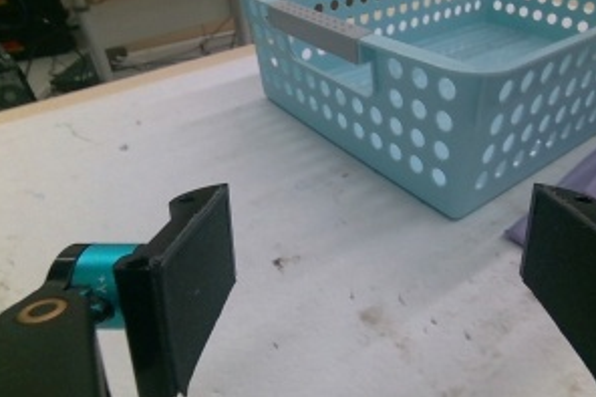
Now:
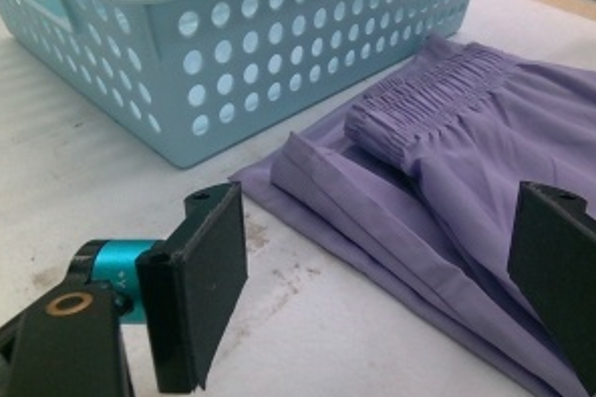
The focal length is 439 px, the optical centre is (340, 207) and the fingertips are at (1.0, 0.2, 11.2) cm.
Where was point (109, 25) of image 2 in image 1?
[425, 92]
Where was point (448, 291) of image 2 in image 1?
out of view
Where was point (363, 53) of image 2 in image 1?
out of view
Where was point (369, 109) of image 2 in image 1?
out of view
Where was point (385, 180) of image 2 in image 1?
out of view
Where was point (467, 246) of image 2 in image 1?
out of view
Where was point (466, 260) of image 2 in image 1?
out of view
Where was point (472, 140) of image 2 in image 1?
out of view
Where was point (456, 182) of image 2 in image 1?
out of view
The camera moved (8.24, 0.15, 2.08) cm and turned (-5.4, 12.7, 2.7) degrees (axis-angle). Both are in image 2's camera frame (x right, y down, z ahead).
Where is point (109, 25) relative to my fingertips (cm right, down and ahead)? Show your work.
In image 1: (425, 92)
Lens distortion: small
Without the rotation = (425, 92) rotated by (5.4, -12.7, -2.7) degrees = (321, 47)
Parallax in x = 321 - 109 = 212 px
Pixels from centre = 321 - 340 = -19 px
Depth = (focal length * move right - pixels from centre * move ahead) / parallax = (439 * 8.24 - (-19) * 2.08) / 212 = (3617.36 - (-39.52)) / 212 = 3656.88 / 212 = 17.2 cm
Right of the camera: about -9.1 cm
Down from the camera: about -7.3 cm
Offset = (right, down, depth) - fingertips = (-9.1, -7.3, 17.2) - (1.0, 0.2, 11.2) = (-10.1, -7.5, 6.0) cm
Would the fingertips close on that exact spot? no
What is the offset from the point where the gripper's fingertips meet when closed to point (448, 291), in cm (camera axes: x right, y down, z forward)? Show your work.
In image 1: out of view, so can't triangulate
Depth: about 15.8 cm
Right of the camera = (x - centre x) * depth / focal length = (448 - 340) * 15.8 / 439 = 3.9 cm
Down from the camera = (y - centre y) * depth / focal length = (291 - 207) * 15.8 / 439 = 3.0 cm
Offset = (right, down, depth) - fingertips = (3.9, 3.0, 15.8) - (1.0, 0.2, 11.2) = (2.9, 2.8, 4.6) cm
Would the fingertips close on that exact spot? no
